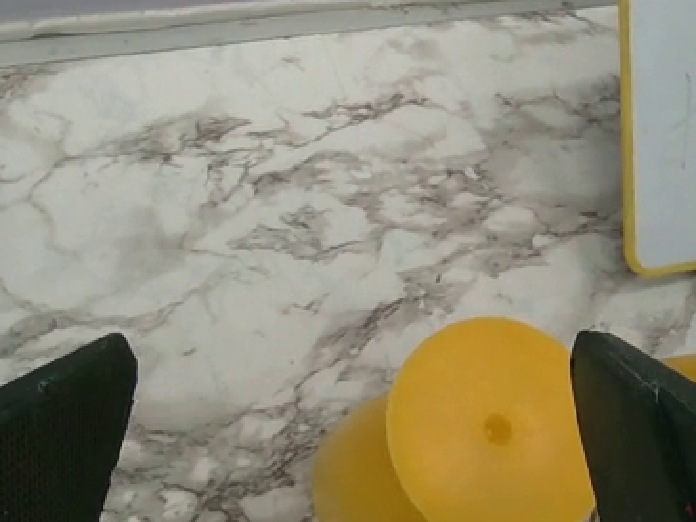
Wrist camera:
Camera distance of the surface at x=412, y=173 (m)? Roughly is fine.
0.56 m
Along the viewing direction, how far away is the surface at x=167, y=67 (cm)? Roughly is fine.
56 cm
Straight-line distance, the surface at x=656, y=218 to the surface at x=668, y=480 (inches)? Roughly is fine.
18 in
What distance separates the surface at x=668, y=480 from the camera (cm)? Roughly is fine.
10 cm
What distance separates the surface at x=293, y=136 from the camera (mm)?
553 mm
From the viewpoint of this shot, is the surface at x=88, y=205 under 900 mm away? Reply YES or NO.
YES
